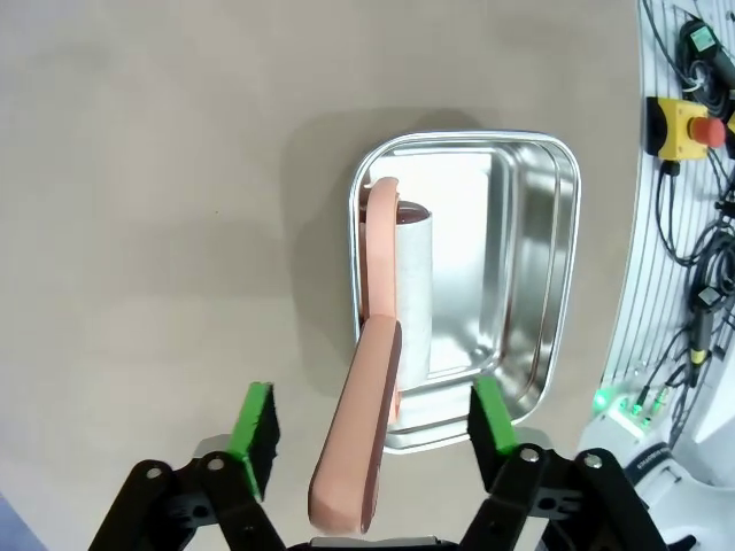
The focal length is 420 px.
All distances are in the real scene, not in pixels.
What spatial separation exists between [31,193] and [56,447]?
19.6 cm

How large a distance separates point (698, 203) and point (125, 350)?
0.75 m

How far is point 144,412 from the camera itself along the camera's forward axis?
252 mm

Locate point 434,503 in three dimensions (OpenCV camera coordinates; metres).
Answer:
(0.066, 0.213, 0.360)

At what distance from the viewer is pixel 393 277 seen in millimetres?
189

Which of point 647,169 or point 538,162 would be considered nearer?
point 538,162

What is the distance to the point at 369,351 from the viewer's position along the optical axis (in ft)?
0.55

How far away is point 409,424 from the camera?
10.19 inches

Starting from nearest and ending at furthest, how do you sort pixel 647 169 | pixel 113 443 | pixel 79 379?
pixel 79 379, pixel 113 443, pixel 647 169

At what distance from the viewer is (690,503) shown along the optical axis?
1.289 ft

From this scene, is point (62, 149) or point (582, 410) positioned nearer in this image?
point (62, 149)

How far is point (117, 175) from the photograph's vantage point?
0.642ft

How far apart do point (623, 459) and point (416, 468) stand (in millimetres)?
408

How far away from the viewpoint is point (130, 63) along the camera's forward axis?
176 mm

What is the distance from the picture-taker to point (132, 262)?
0.21m

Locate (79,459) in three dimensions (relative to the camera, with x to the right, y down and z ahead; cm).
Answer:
(-22.6, 14.0, 25.3)

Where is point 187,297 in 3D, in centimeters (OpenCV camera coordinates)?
(-10.5, 0.9, 23.2)

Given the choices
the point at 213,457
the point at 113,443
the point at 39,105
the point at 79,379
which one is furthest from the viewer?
the point at 113,443

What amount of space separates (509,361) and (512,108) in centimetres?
17.3

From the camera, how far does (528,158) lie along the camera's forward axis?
0.742 feet

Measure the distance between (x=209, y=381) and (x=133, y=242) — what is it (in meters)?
0.10

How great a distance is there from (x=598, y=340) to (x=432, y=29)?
0.29 m

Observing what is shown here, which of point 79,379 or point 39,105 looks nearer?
point 39,105
